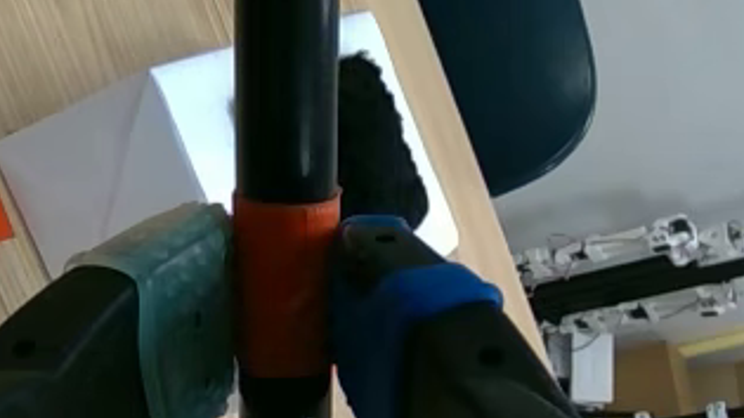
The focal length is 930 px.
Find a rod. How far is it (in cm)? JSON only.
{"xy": [289, 15], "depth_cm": 10.8}
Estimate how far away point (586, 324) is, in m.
2.316
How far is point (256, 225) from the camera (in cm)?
11.6
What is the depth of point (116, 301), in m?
0.095
